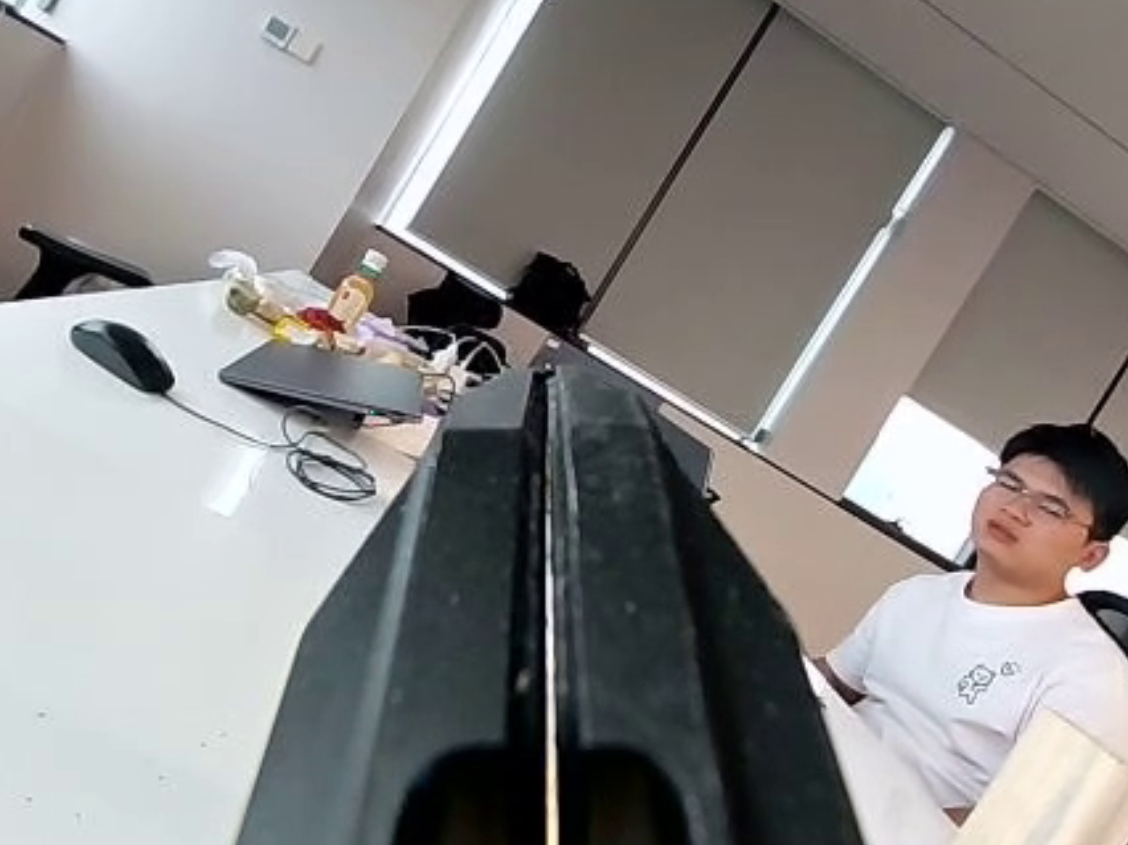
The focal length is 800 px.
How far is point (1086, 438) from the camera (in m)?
1.235
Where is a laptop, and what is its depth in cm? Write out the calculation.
Location: (348, 390)
Endpoints: (231, 363), (422, 406)
Size in pixels = sqrt((422 - 231)^2 + (406 - 363)^2) = 196 px
Actual size ≈ 23.5 cm
Depth = focal length * actual size / size in pixels = 800 * 23.5 / 196 = 95.9 cm
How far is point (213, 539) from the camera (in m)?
0.556
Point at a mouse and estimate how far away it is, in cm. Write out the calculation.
Location: (117, 348)
Endpoints: (82, 324), (174, 385)
Size in pixels = sqrt((174 - 82)^2 + (385 - 324)^2) = 110 px
Actual size ≈ 10.0 cm
Depth = focal length * actual size / size in pixels = 800 * 10.0 / 110 = 72.7 cm
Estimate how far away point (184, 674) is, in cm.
41.2
